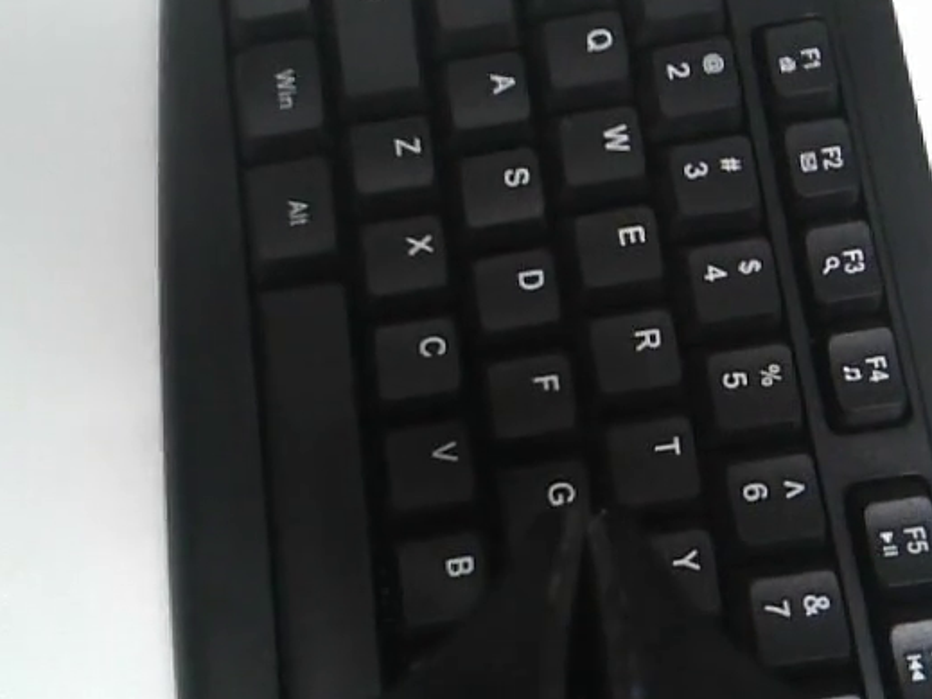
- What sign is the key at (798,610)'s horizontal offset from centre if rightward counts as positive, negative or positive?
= positive
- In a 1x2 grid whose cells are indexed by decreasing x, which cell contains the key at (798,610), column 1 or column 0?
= column 0
